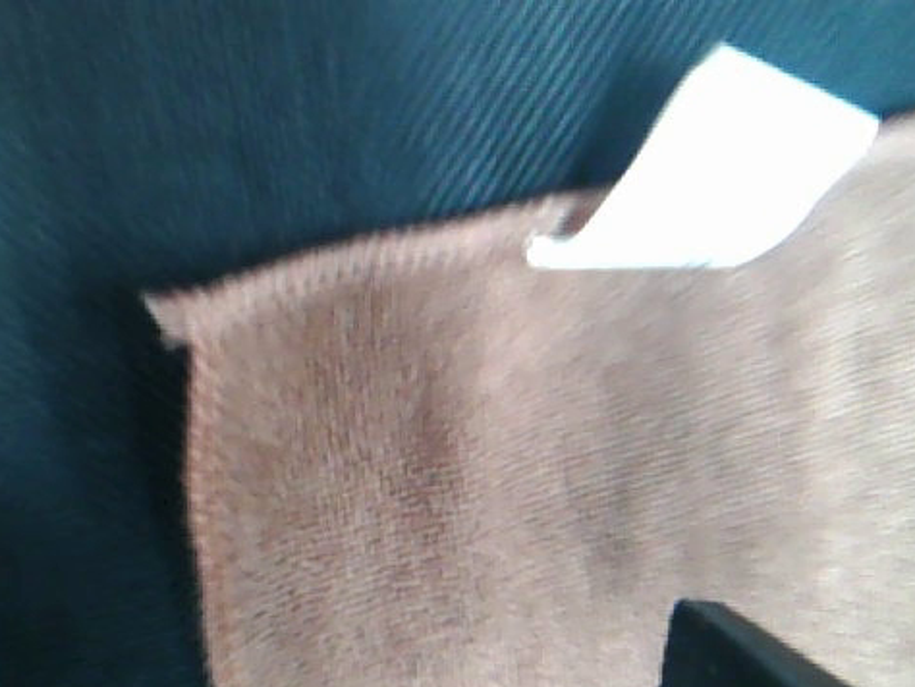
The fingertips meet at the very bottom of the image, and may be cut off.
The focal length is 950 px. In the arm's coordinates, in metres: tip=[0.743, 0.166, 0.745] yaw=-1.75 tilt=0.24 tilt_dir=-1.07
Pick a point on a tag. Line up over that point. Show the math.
Tag: at (748, 145)
Spot straight below the gripper: (307, 621)
Gap right in the picture ≈ 0.058 m
Gap up in the picture ≈ 0.066 m
Picture right, in the arm's axes = (cos(yaw), sin(yaw)) = (cos(-1.75), sin(-1.75)) = (-0.178, -0.984)
Picture up, in the arm's axes = (-sin(yaw), cos(yaw)) = (0.984, -0.178)
Move = gap right · picture right + gap up · picture up = 0.058 · (-0.178, -0.984) + 0.066 · (0.984, -0.178) = (0.055, -0.069) m
Target = tip + move = (0.743, 0.166) + (0.055, -0.069) = (0.798, 0.097) m
Distance to move = √(0.055² + (-0.069)²) = 0.088 m
Lined up to begin with (within 0.02 m)? 0.088 ≥ 0.02, so no
